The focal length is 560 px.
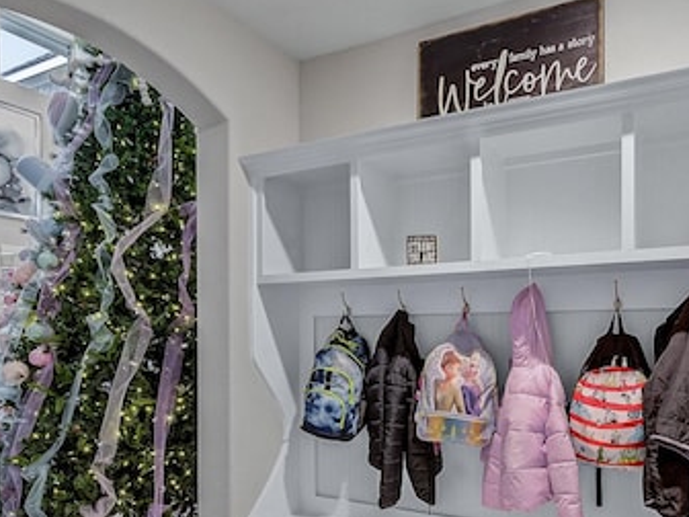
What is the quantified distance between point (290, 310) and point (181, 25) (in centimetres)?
114

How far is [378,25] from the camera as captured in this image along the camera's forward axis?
7.89ft

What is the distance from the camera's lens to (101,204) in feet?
8.20

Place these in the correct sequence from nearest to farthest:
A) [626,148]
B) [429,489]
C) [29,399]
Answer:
1. [626,148]
2. [429,489]
3. [29,399]

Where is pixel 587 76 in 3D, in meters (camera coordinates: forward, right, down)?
(1.91, 0.85, -0.62)

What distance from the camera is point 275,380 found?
2419mm

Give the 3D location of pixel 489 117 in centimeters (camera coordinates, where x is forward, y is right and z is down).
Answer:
(184, 48, -44)

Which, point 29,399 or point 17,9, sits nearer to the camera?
point 17,9

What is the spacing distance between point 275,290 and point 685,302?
1601 mm

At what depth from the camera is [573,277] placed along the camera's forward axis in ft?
6.10

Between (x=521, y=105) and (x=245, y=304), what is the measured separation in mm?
1315

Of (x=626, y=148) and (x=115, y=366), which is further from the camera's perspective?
(x=115, y=366)

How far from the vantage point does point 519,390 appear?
172 centimetres

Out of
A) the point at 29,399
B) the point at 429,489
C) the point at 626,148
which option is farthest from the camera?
the point at 29,399

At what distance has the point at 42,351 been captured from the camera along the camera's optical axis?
2369 millimetres

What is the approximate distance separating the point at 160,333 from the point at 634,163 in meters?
1.96

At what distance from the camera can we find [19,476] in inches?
90.3

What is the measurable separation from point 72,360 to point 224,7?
1507mm

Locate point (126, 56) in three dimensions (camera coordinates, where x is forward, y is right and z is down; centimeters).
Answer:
(223, -72, -67)

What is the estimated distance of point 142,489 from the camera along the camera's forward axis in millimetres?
2405

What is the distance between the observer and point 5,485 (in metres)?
2.31

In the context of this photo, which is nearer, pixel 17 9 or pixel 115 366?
pixel 17 9

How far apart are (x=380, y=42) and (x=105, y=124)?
1.16 m
